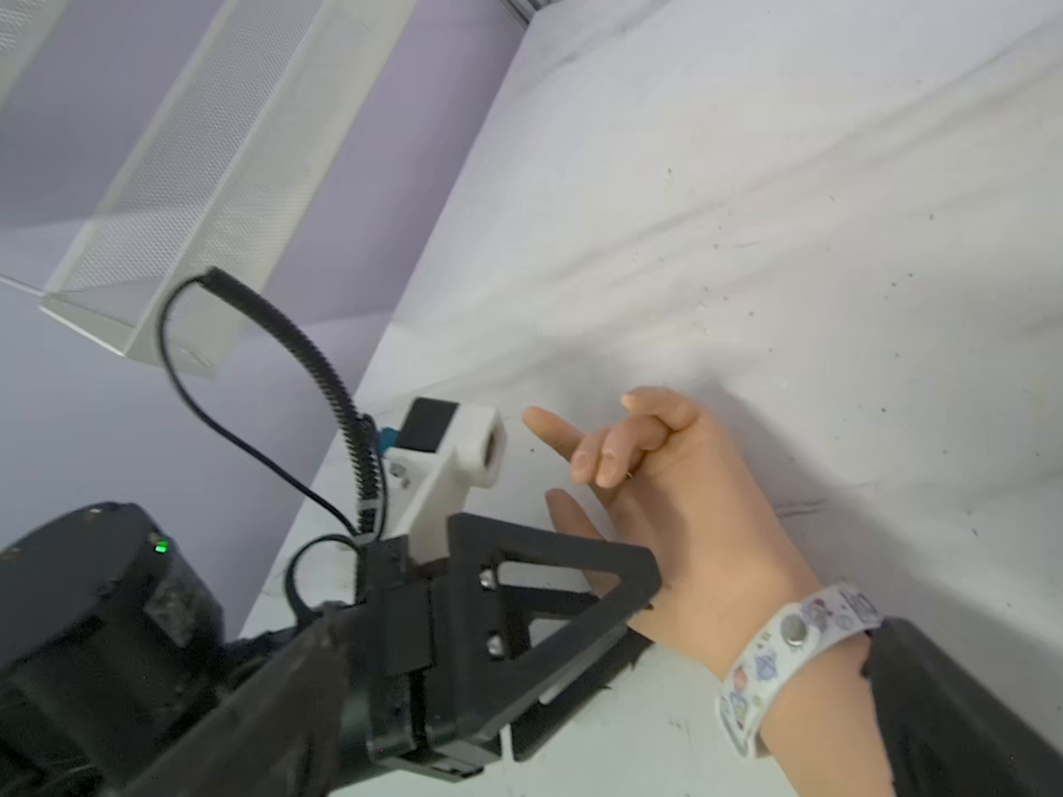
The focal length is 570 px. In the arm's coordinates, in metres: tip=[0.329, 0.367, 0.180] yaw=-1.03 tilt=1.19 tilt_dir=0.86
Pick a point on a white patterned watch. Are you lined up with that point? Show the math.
White patterned watch: at (838, 613)
Where the gripper would land if lowered straight down: (847, 703)
Offset right in the image: about 0.002 m
Offset up in the image: about 0.025 m
Image right, in the arm's axes = (cos(yaw), sin(yaw)) = (cos(-1.03), sin(-1.03)) = (0.515, -0.857)
Image up, in the arm's axes = (-sin(yaw), cos(yaw)) = (0.857, 0.515)
Move = offset right * image right + offset up * image up = 0.002 * (0.515, -0.857) + 0.025 * (0.857, 0.515) = (0.022, 0.011) m
Target = tip + move = (0.329, 0.367) + (0.022, 0.011) = (0.351, 0.378) m
Distance to move = sqrt(0.022^2 + 0.011^2) = 0.025 m
Lined up (within 0.02 m)? 0.025 >= 0.02, so no
